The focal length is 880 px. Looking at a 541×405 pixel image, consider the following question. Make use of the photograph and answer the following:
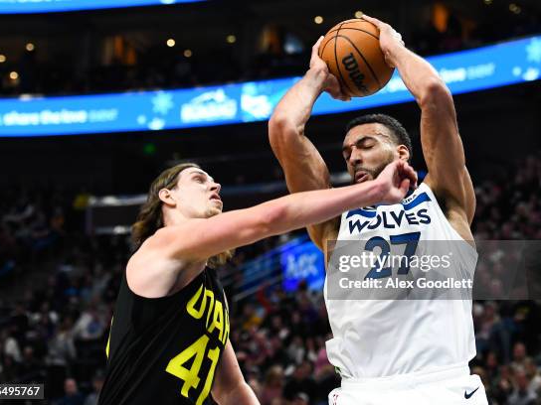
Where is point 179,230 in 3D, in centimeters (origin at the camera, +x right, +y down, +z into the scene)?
(-36, 11, 352)

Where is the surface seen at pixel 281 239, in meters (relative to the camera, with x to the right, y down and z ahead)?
(0.24, 0.77, 18.06)

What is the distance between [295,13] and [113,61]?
5310 mm

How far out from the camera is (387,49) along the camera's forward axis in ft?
14.0

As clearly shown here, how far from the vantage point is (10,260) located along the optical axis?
2048 centimetres

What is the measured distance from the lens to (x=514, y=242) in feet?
39.5

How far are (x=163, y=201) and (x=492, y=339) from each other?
7.47 meters

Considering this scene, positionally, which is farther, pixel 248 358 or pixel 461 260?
pixel 248 358

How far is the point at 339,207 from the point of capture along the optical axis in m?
3.21

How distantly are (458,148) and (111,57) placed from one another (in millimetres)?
23130

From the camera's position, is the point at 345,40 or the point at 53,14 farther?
the point at 53,14

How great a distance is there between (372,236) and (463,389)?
77cm

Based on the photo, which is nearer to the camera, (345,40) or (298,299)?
(345,40)

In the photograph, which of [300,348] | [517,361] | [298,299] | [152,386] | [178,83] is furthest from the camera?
[178,83]

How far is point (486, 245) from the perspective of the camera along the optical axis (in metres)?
11.6

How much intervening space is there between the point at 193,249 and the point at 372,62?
149 centimetres

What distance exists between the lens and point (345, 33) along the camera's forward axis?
4.42 meters

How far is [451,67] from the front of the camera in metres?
19.1

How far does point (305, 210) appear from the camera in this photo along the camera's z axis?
3256mm

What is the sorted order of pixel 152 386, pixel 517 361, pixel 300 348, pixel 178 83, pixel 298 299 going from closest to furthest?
pixel 152 386 → pixel 517 361 → pixel 300 348 → pixel 298 299 → pixel 178 83

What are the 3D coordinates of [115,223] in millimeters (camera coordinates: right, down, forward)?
(-3815, 527, 21696)

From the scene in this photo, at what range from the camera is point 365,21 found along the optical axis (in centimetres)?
454

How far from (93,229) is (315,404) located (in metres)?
12.7
